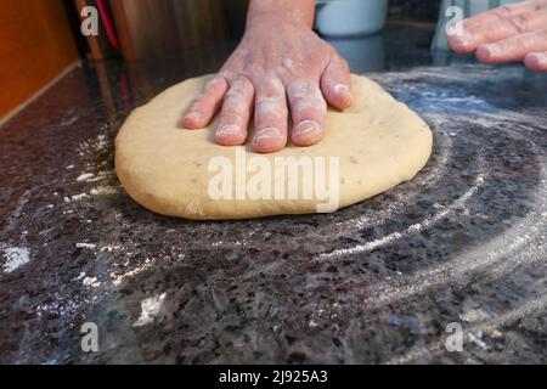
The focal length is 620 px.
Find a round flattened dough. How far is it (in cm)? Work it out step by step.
Location: (189, 154)
Endpoints: (116, 164), (429, 145)
Apparent size = √((429 - 116)² + (164 - 145)²) = 314 px
Actual size ≈ 26.0 cm
Depth = focal length · actual size / apparent size = 620 · 26.0 / 314 = 51.3 cm
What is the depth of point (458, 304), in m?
0.398
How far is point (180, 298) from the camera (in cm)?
41.6
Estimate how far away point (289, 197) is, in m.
0.469
